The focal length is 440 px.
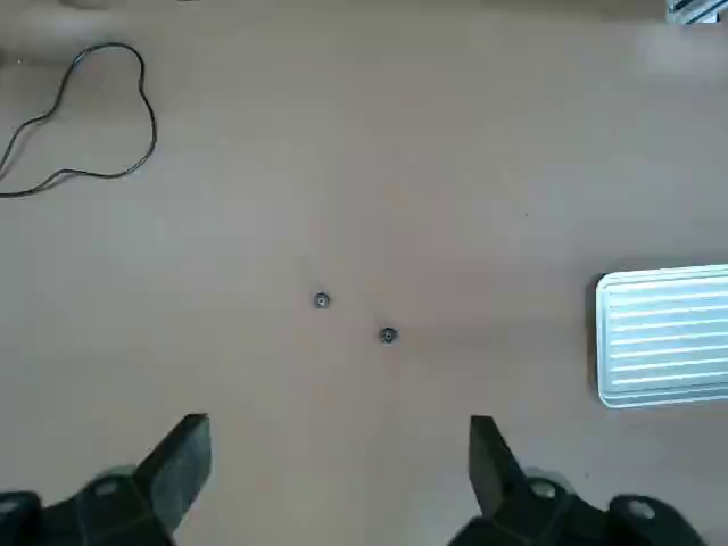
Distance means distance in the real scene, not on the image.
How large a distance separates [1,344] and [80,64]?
1.299ft

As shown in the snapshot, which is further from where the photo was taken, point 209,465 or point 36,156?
point 36,156

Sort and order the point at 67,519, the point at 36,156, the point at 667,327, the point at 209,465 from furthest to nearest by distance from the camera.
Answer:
the point at 667,327 → the point at 36,156 → the point at 209,465 → the point at 67,519

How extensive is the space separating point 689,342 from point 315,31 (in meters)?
0.70

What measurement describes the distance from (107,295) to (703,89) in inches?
35.01

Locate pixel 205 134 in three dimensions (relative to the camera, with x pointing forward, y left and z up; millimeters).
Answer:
(597, 218, 197)

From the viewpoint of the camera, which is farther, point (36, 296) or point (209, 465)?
point (36, 296)

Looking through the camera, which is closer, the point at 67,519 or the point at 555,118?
the point at 67,519

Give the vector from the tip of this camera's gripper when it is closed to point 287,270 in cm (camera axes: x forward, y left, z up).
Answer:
(45.9, 10.1, 6.3)

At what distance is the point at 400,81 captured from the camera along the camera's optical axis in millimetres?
605

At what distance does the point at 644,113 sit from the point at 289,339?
1.965 feet

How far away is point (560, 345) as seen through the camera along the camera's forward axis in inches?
25.26

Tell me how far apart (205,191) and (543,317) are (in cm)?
50.9

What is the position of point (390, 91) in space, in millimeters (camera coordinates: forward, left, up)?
(605, -34, 258)

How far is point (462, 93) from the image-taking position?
61.0 centimetres

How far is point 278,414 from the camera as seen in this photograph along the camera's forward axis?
62.8 centimetres

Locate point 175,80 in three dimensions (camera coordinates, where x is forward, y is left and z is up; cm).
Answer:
(59.1, 25.7, 26.9)

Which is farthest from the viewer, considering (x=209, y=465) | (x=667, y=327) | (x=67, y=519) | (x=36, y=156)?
(x=667, y=327)

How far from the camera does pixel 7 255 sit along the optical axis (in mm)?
595

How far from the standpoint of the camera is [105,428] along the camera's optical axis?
61.7 centimetres

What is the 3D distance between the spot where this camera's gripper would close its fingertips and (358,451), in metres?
0.52

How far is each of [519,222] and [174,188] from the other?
0.48 m

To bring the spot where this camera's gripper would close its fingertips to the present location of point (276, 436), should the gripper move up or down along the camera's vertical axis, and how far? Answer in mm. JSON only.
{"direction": "down", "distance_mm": 174}

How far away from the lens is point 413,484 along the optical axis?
2.116ft

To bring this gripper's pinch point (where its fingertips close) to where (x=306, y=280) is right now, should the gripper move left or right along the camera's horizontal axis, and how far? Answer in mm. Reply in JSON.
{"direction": "left", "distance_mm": 74}

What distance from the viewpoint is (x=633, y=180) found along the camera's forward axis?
0.63 meters

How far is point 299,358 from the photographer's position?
624 millimetres
